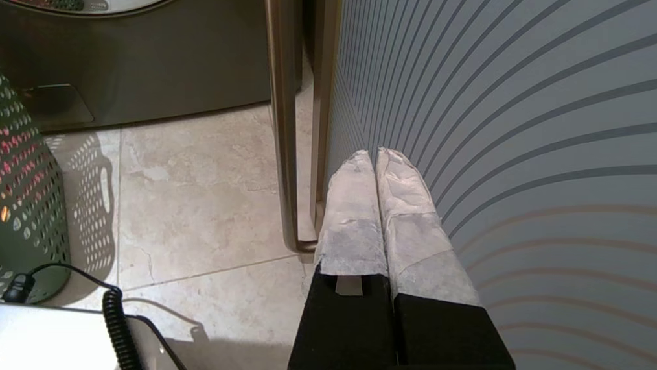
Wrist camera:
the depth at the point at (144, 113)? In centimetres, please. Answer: 90 cm.
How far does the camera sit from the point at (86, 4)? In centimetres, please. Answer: 68 cm.
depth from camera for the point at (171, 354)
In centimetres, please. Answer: 49 cm.
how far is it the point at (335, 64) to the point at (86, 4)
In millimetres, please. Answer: 497 mm.
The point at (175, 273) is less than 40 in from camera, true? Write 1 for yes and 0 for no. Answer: 1
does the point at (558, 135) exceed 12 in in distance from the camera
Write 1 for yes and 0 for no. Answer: 0
